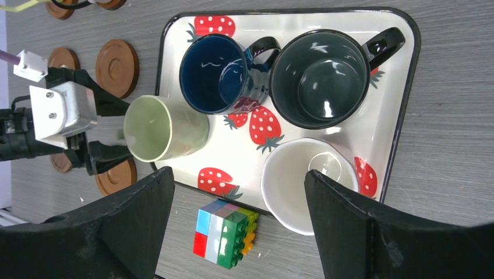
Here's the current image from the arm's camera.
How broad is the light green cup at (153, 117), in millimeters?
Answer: 77 mm.
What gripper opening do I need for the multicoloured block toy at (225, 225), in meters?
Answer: 0.085 m.
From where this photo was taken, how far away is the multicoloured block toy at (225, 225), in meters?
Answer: 0.314 m.
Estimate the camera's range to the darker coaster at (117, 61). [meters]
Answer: 0.466 m.
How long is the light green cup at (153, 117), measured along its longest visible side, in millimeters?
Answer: 116 mm.
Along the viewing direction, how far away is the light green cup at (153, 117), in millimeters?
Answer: 353 mm.
